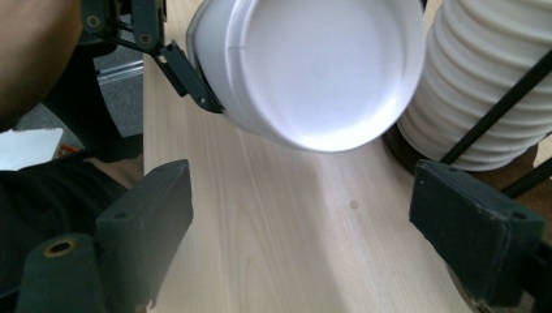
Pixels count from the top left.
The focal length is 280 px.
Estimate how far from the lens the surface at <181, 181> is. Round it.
about 9cm
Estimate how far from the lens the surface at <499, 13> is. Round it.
about 12cm
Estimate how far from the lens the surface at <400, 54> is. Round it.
about 9cm
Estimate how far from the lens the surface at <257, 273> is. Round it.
about 19cm
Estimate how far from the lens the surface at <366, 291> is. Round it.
about 17cm
